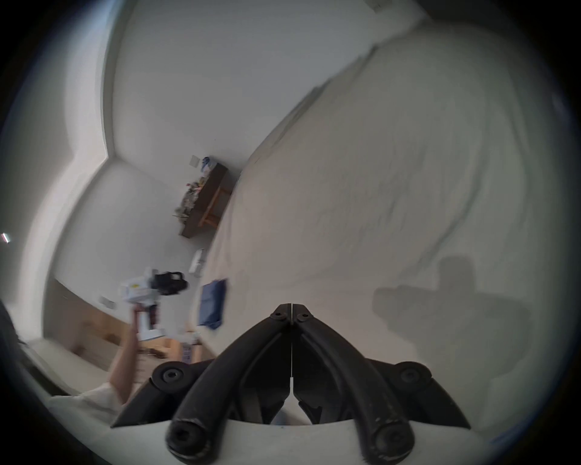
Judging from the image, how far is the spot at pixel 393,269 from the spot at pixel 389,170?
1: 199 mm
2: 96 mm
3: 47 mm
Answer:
1
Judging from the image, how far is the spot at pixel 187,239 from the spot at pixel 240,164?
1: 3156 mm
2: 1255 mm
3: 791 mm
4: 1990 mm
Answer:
2
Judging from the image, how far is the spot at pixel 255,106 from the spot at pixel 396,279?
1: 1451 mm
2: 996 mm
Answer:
1
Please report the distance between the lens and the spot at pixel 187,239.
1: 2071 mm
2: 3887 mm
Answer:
1
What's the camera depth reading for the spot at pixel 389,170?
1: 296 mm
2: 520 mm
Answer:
1
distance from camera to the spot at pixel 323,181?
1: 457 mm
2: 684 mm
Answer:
1
